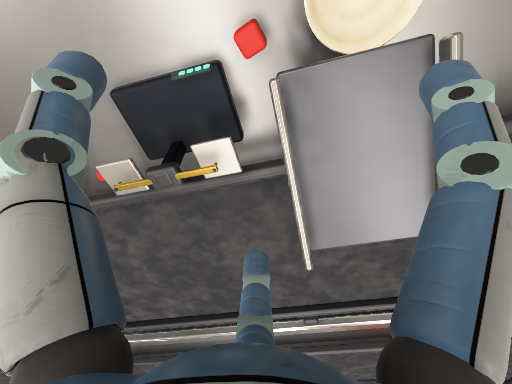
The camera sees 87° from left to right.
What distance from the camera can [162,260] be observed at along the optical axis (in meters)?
0.64

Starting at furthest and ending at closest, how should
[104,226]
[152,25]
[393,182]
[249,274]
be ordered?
[104,226]
[152,25]
[393,182]
[249,274]

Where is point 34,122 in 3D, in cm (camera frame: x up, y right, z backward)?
(1.9, -5.9, -7.1)

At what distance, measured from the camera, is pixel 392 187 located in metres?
0.33

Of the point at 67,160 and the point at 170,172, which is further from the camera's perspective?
the point at 170,172

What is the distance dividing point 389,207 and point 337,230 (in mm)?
72

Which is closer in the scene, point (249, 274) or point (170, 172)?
point (249, 274)

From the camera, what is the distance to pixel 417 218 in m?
0.34

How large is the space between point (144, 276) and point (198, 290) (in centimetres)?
14.6

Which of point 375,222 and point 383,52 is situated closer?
point 383,52

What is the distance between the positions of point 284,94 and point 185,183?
0.784ft

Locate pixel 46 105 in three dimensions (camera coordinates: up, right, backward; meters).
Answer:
(0.025, -0.060, -0.077)

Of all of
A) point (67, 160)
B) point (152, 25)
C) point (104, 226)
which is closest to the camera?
point (67, 160)

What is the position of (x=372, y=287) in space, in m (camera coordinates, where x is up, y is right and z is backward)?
(-0.249, 0.304, -0.698)

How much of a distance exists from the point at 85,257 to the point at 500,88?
56.6 cm

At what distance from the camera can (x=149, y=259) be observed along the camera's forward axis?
64.1 cm

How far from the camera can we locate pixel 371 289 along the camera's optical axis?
70.4 centimetres

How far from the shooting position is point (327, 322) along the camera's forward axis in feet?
2.92

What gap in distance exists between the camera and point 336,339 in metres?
1.04

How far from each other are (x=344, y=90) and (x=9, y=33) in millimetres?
466

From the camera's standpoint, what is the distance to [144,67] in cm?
40.1

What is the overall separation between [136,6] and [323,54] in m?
0.26

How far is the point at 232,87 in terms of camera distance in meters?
0.42
